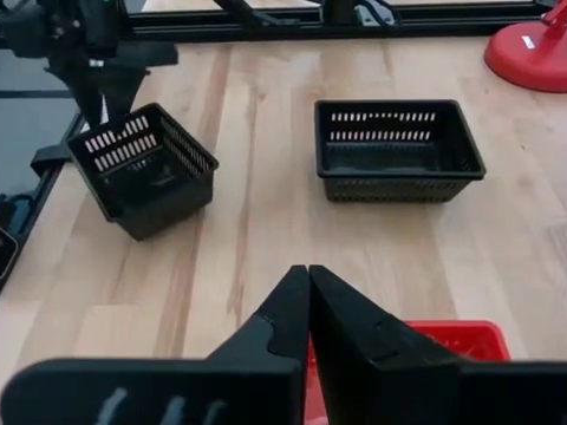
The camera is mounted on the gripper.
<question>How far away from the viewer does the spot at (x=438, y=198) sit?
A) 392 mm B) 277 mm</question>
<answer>A</answer>
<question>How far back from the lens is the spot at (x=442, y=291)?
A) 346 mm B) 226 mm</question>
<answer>A</answer>
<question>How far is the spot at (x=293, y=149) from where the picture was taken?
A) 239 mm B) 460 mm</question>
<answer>B</answer>
